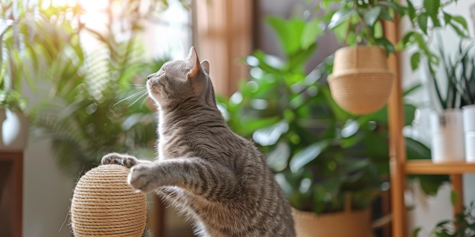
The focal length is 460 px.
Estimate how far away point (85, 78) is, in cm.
161.7
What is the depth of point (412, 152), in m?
1.59
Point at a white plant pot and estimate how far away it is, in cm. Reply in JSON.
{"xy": [447, 136], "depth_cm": 131.8}
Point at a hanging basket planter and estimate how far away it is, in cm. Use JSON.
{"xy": [361, 79], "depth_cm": 133.3}
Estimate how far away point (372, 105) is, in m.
1.37
